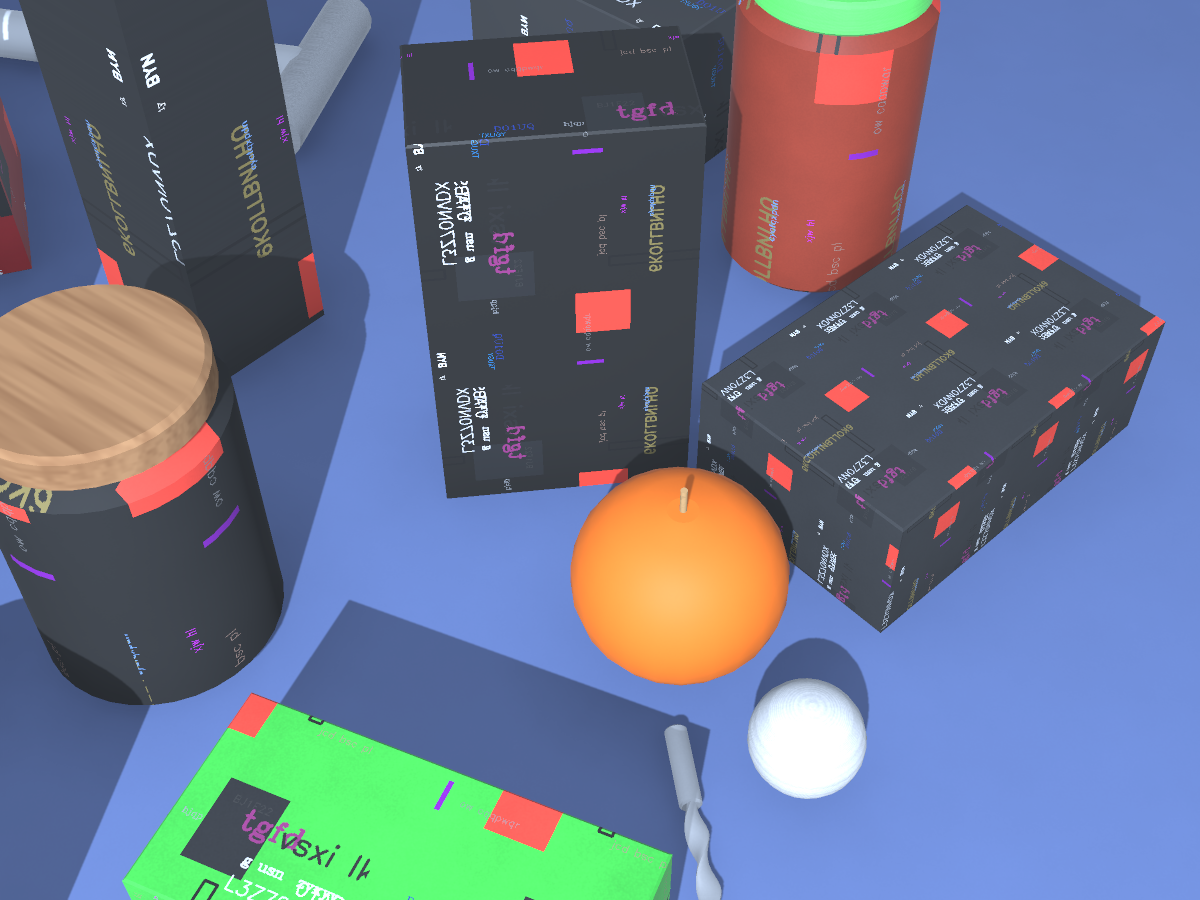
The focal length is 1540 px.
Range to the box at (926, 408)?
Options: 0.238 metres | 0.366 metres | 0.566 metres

0.566 metres

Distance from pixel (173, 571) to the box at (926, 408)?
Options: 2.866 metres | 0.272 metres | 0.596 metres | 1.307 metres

0.272 metres

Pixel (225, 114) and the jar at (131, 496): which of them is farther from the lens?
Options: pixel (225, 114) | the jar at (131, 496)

pixel (225, 114)

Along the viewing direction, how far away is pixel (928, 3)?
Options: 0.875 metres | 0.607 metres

0.607 metres

